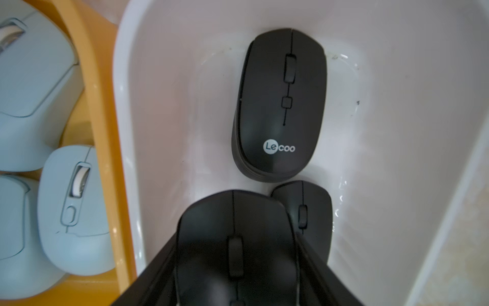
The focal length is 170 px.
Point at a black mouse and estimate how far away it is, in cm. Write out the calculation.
Position in the image: (282, 86)
Edges: (238, 98), (323, 113)
Apparent size = √((323 − 238)² + (113 − 98)²) = 86 px
True size ≈ 5.6 cm
Depth = focal length × true size ÷ apparent size = 170 × 5.6 ÷ 86 = 11.1 cm
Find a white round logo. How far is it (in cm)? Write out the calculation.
Position in the image: (272, 147)
Edges: (263, 146), (294, 146)
Apparent size = 294 − 263 = 31 px
True size ≈ 2.0 cm
Depth = focal length × true size ÷ apparent size = 170 × 2.0 ÷ 31 = 11.0 cm
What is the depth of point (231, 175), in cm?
14.7
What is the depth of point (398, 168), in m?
0.110
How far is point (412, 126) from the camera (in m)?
0.102
